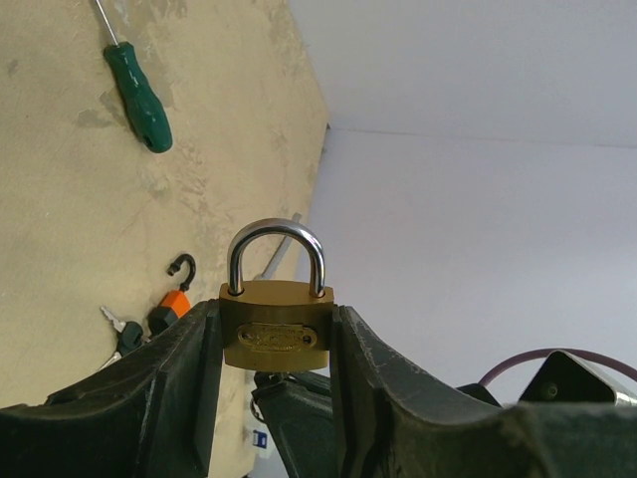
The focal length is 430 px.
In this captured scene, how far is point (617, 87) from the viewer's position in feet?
2.220

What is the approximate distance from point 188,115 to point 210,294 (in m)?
0.212

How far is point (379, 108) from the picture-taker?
33.16 inches

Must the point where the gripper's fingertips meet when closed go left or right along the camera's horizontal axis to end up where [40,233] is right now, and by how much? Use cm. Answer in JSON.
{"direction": "left", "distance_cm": 17.1}

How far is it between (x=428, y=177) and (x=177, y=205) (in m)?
0.595

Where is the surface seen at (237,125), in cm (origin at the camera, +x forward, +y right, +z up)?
(52.1, -10.0, 13.8)

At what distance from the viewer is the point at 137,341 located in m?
0.374

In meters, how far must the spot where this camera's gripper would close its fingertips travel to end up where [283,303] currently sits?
0.021

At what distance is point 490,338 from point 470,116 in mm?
410

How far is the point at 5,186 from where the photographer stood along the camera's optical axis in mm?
247

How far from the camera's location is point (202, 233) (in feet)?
1.561

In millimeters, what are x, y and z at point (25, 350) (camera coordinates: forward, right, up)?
(275, -197, -74)

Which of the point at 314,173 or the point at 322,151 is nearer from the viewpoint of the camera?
the point at 314,173

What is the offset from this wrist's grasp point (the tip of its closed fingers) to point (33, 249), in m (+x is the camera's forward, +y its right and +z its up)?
(0.123, -0.173, 0.019)

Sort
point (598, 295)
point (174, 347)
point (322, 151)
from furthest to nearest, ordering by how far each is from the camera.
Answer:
point (322, 151), point (598, 295), point (174, 347)

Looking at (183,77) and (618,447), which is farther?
(183,77)

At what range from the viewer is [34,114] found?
0.259 m

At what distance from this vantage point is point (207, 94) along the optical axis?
0.445m

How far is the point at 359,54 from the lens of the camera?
27.56 inches

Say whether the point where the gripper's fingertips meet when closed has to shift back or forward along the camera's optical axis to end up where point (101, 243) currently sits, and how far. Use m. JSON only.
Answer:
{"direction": "forward", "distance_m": 0.181}

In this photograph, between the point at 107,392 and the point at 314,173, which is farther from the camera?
the point at 314,173

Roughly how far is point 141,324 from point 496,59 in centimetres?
62.1

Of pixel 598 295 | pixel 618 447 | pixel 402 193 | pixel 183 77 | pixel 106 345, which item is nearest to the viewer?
pixel 618 447

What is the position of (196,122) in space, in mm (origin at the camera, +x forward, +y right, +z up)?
(433, -125, 119)

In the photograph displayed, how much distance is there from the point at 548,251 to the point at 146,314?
70.5 centimetres

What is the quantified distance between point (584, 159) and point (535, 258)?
21.8 cm

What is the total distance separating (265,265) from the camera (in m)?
0.676
